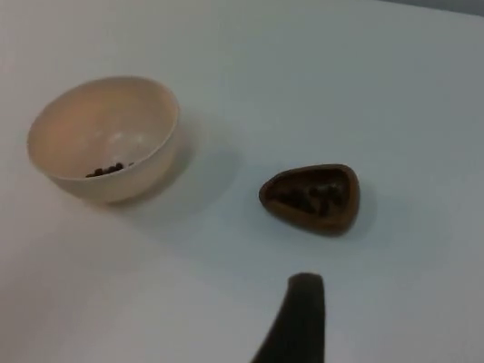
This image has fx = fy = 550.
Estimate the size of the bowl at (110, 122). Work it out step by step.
True span ≈ 14.1 cm
Opposite edges: (28, 134), (176, 143)
Span in the image = √((176 - 28)² + (143 - 134)²) = 148 px
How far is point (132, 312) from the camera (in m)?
0.466
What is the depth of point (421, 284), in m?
0.465
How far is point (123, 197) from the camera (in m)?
0.518
